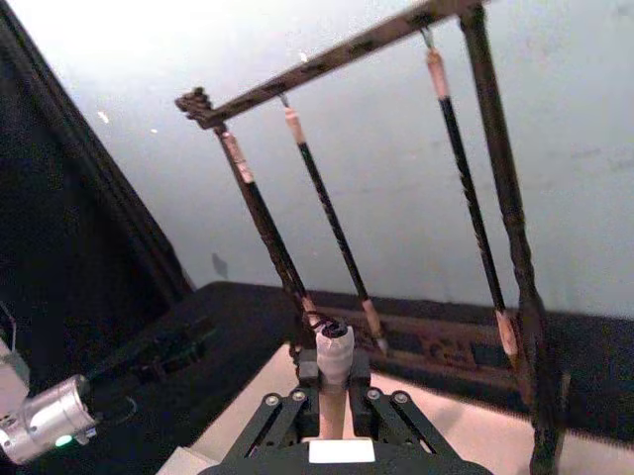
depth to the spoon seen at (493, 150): Not in the image.
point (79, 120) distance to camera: 0.922 metres.
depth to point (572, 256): 0.400 metres.
